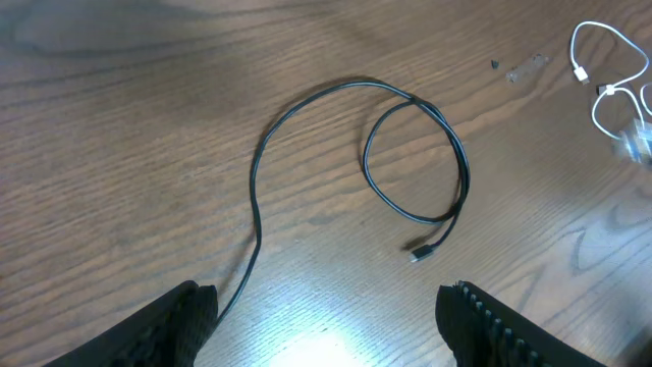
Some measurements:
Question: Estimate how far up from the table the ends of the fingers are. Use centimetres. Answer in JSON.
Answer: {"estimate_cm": 21.6}

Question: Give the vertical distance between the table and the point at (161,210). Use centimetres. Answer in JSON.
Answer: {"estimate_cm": 0.0}

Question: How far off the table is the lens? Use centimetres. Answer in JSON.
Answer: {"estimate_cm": 30.9}

